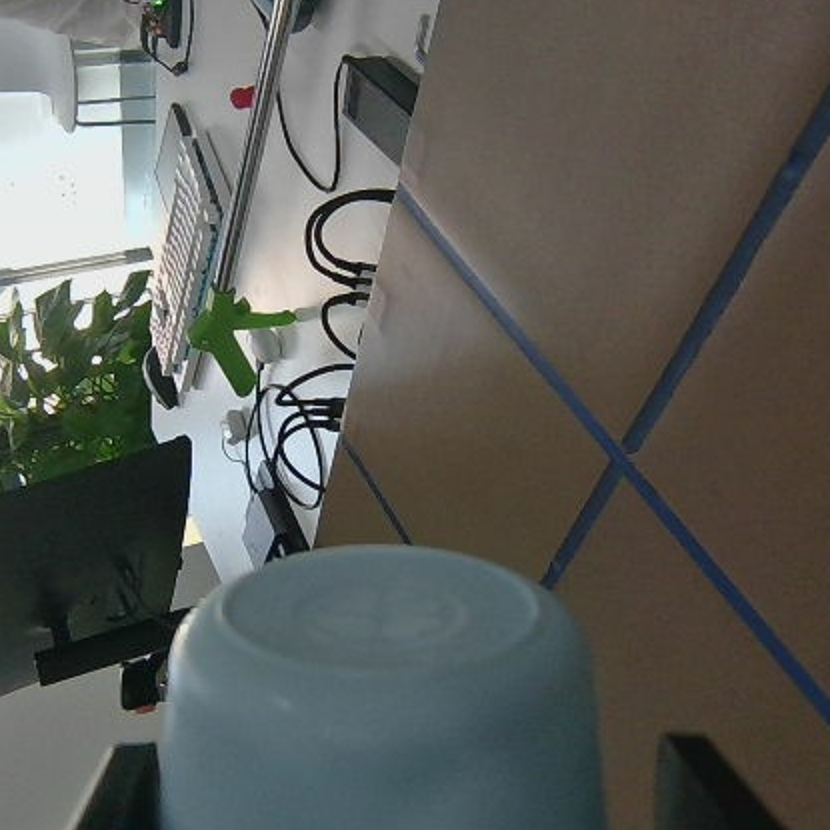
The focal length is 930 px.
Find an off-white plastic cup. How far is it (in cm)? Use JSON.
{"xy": [381, 743], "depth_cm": 10.1}
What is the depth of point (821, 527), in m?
0.371
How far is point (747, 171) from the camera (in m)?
0.360
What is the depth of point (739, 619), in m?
0.423
